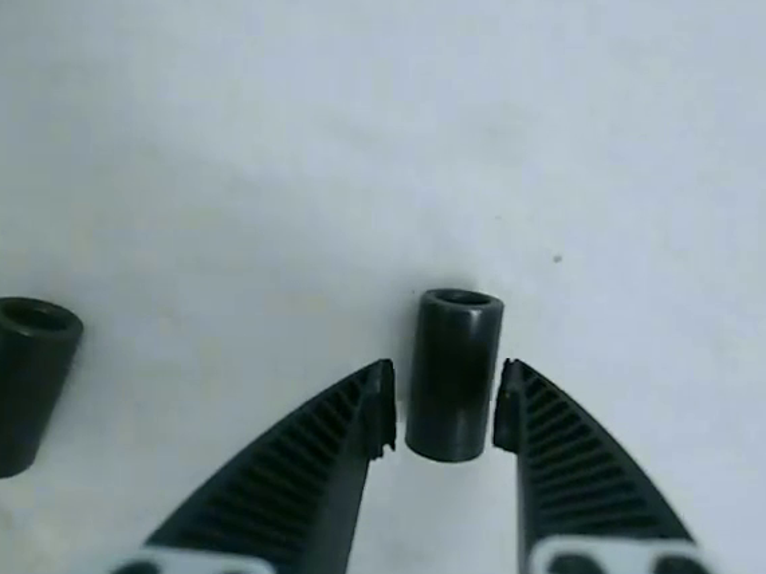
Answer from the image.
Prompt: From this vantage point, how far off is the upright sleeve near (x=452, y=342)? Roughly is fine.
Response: 12 centimeters

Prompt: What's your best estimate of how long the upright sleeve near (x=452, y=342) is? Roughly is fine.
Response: 4 centimeters

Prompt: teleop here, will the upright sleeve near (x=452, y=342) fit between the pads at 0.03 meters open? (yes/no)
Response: Yes

